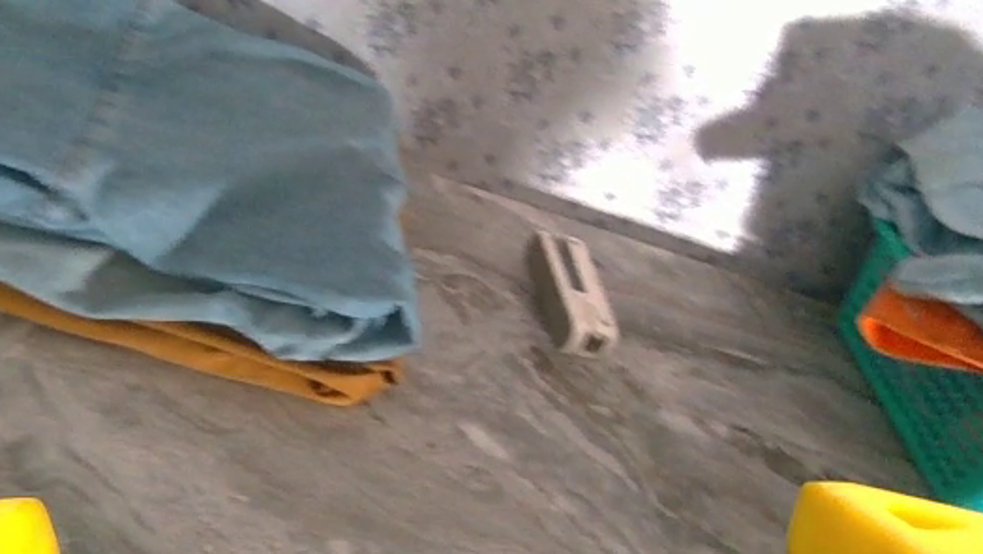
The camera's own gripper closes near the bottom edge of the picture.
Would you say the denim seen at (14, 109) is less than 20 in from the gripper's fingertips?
yes
